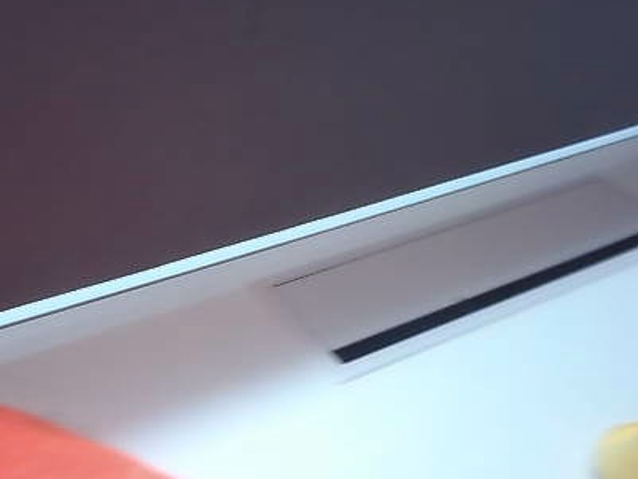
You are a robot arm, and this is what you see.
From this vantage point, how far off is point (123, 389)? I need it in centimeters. 44.1 centimeters
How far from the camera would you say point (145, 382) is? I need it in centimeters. 44.7 centimeters
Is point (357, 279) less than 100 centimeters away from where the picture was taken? yes
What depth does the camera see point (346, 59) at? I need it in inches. 20.2 inches
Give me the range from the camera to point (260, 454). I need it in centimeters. 41.1 centimeters
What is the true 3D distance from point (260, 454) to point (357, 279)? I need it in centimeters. 18.5 centimeters
